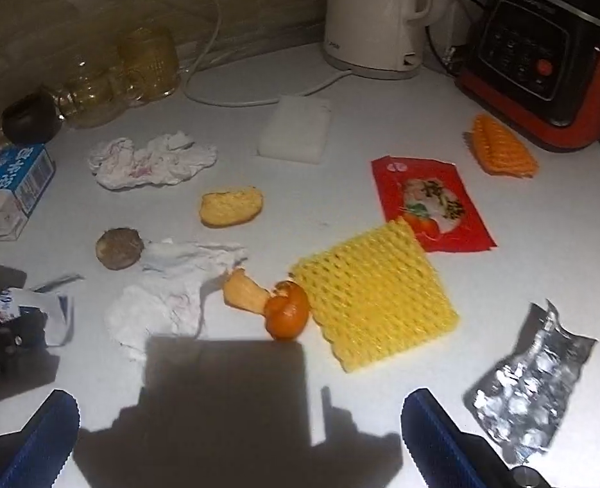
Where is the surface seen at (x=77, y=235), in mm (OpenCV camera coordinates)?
(-195, -11, 311)

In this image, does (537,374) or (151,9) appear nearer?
(537,374)

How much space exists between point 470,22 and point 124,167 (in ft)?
1.75

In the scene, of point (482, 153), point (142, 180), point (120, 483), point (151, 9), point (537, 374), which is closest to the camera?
point (120, 483)

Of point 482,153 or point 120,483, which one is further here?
point 482,153

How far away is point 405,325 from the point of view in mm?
248

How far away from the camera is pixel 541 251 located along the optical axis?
31.4 centimetres

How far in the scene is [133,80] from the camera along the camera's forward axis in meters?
0.44

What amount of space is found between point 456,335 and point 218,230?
0.20 meters

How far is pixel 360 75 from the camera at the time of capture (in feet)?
1.70

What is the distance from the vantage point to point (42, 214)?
0.33 meters

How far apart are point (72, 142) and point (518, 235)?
1.623ft

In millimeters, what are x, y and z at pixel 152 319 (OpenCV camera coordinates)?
(-88, 45, 223)

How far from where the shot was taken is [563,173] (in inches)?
15.79

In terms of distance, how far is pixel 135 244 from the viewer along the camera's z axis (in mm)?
280

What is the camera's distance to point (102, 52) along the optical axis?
413 millimetres

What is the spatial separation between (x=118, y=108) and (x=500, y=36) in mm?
499

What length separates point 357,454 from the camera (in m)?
0.20

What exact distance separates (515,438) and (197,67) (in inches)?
22.45

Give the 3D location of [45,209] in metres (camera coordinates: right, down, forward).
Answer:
(-0.251, -0.041, 0.335)

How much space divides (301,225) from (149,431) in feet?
0.64

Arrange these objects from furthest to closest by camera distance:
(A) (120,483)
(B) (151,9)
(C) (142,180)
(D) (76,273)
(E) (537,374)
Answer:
(B) (151,9), (C) (142,180), (D) (76,273), (E) (537,374), (A) (120,483)

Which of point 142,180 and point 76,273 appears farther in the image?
point 142,180
